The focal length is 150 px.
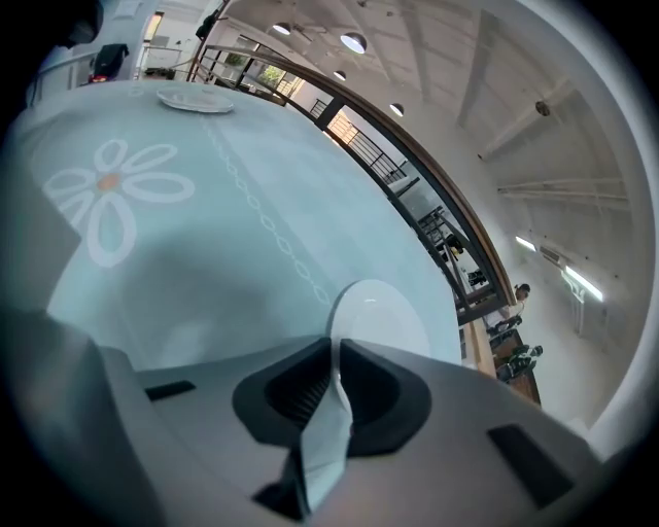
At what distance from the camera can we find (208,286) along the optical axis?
7.9 centimetres

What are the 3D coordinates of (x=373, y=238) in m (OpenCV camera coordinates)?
(0.065, -0.041, 0.264)

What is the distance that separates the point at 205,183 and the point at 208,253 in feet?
0.250

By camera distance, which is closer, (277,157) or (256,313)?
(256,313)

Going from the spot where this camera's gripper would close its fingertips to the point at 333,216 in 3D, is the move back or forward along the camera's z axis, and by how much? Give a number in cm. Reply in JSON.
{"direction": "forward", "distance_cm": 10.7}

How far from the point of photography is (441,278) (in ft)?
1.588

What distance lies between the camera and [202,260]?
8.3cm

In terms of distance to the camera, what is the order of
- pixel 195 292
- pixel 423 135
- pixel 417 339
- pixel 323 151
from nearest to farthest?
pixel 195 292
pixel 417 339
pixel 323 151
pixel 423 135

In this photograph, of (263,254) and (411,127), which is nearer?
(263,254)

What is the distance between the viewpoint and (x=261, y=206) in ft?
0.456

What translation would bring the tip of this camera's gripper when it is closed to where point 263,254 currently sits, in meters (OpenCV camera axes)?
(-0.050, -0.058, 0.009)

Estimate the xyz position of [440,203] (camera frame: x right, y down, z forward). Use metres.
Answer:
(4.031, -2.261, 5.137)

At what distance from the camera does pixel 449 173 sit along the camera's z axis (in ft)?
13.536

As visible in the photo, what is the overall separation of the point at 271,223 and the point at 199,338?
0.107 meters

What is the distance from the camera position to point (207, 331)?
0.067 m

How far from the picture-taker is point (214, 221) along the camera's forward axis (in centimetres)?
10.0

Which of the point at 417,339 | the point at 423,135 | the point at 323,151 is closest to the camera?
the point at 417,339

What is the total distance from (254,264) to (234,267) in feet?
0.050

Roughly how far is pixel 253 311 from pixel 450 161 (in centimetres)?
643.2

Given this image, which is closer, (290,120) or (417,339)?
(417,339)

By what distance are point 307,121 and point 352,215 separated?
0.582 meters

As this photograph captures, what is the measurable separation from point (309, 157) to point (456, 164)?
6239mm

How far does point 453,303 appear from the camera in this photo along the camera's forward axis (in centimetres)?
46.0

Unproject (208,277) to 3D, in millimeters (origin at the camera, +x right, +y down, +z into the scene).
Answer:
(-80, 10, 81)

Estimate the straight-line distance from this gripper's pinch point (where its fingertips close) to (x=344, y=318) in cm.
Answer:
2.5

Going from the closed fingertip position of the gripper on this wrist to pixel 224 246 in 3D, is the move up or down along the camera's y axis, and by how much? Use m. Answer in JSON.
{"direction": "up", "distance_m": 0.064}

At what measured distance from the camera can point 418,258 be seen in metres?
0.394
